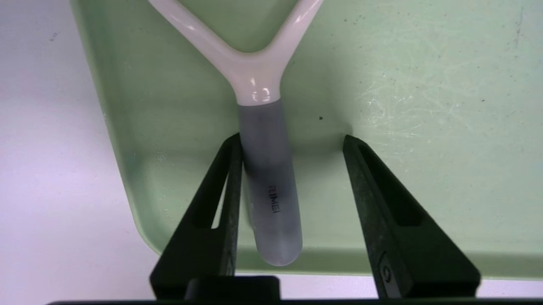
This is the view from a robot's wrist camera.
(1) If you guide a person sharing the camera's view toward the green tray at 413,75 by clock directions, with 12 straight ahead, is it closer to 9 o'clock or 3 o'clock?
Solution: 3 o'clock
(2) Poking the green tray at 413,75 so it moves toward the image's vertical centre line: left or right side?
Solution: right
